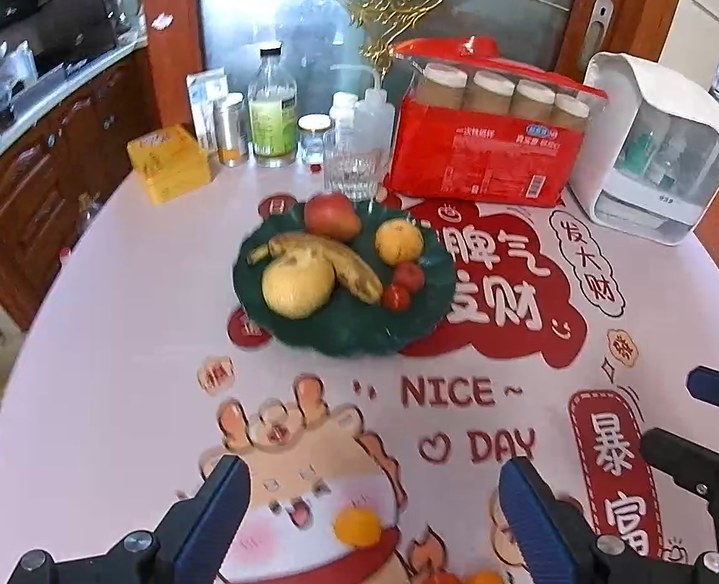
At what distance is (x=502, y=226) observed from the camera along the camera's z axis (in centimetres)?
55.2

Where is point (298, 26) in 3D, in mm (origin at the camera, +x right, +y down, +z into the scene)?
(-101, -446, 552)

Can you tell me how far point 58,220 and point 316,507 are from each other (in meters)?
1.545

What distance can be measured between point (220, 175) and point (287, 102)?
0.158 m

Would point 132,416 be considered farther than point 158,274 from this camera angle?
No

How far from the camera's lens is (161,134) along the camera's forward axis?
0.613 m

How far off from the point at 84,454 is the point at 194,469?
123 millimetres

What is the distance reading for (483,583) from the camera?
0.719ft

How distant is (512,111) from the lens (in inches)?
18.80

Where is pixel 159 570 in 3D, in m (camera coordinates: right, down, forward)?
(-0.042, 0.055, 0.059)

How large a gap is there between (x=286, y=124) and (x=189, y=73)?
0.217 meters

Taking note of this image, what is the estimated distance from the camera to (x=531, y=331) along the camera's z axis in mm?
423

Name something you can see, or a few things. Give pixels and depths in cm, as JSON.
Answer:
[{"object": "round tabletop", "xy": [126, 322], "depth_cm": 39.8}]

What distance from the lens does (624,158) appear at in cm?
51.9

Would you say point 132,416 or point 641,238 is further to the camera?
point 641,238

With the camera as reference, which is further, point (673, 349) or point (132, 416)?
point (673, 349)

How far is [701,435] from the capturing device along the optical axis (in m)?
0.339

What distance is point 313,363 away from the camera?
1.241 feet
